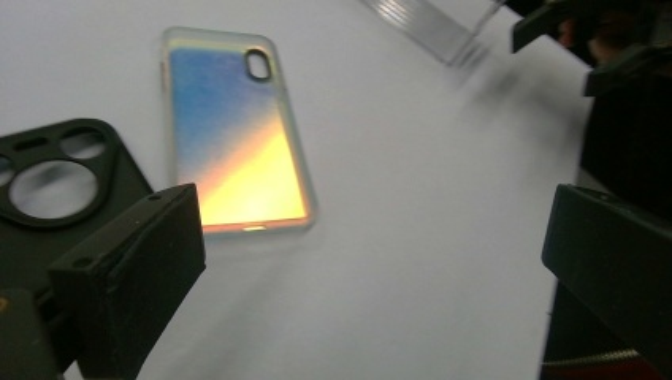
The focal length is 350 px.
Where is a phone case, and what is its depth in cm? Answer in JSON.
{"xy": [238, 157], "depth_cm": 20.0}
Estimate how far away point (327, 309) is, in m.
0.173
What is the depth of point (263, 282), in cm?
16.9
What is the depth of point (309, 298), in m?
0.173
